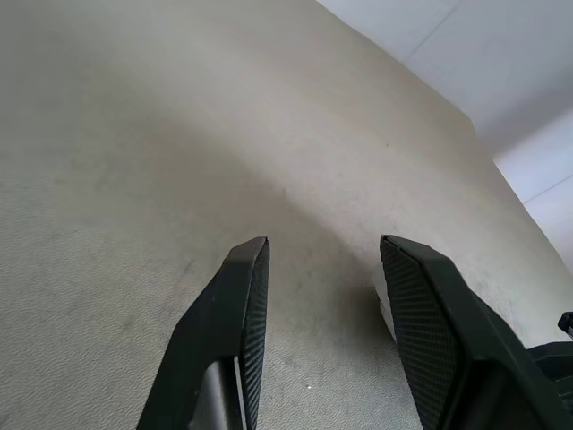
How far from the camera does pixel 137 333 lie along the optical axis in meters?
0.135

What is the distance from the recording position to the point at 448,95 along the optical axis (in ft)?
2.950

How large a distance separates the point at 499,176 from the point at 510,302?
461 mm

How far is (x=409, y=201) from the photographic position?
14.27 inches

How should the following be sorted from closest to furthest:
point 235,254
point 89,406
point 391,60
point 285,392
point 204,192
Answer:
point 235,254 < point 89,406 < point 285,392 < point 204,192 < point 391,60

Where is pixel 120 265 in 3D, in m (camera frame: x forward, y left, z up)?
(0.147, 0.069, -0.021)

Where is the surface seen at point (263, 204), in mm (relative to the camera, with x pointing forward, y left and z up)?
(225, 14, 7)

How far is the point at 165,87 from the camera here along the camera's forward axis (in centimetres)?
23.2

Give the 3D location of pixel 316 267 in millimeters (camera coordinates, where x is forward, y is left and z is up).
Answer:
(218, -18, -32)

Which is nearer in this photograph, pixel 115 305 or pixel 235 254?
pixel 235 254

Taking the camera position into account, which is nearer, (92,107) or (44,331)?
(44,331)

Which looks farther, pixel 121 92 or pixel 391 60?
pixel 391 60

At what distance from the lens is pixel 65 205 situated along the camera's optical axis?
14.8cm

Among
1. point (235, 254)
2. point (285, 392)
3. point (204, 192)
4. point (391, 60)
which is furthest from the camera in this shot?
point (391, 60)

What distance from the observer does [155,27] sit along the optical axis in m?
0.264

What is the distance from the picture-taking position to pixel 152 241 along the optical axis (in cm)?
16.2

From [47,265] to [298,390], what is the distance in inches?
4.62

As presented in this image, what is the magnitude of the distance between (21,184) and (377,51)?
28.49 inches

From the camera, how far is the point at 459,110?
0.907m

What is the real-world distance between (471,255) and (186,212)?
327 mm

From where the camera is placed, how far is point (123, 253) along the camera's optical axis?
0.494ft

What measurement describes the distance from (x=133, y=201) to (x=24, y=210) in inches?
1.73

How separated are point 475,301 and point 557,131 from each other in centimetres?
123.8
